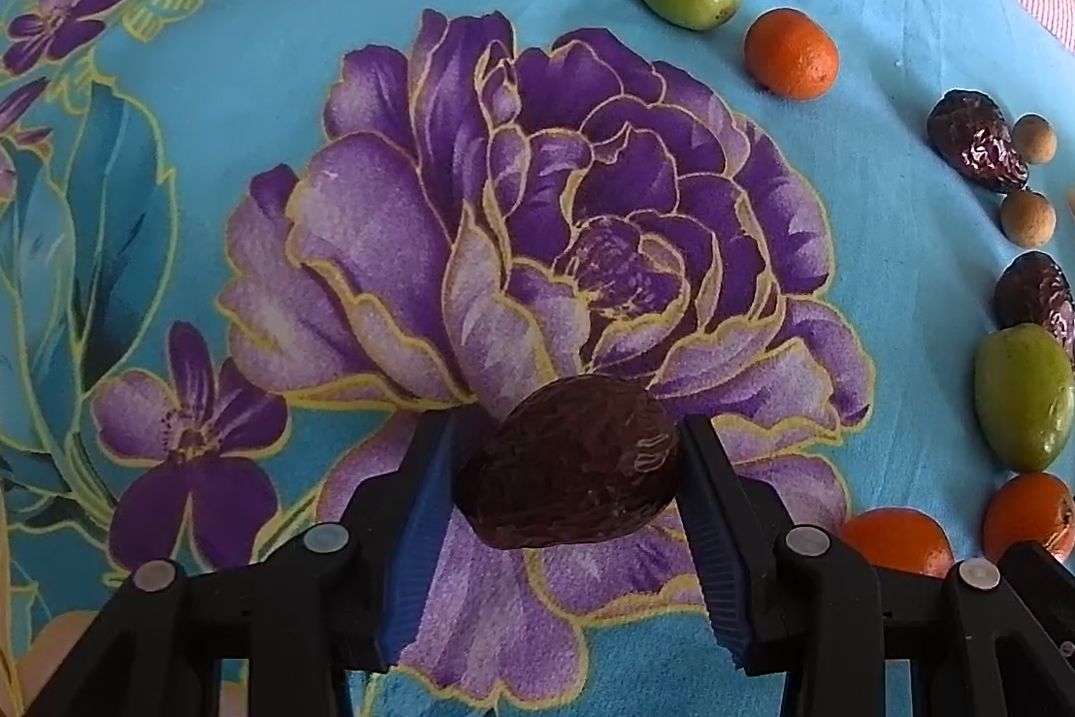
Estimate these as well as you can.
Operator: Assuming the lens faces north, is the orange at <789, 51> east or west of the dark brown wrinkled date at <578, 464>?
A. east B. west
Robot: A
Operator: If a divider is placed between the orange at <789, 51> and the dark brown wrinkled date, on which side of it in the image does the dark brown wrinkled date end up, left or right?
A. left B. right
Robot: A
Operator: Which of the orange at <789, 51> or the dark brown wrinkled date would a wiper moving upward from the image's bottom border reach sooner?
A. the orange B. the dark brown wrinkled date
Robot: B
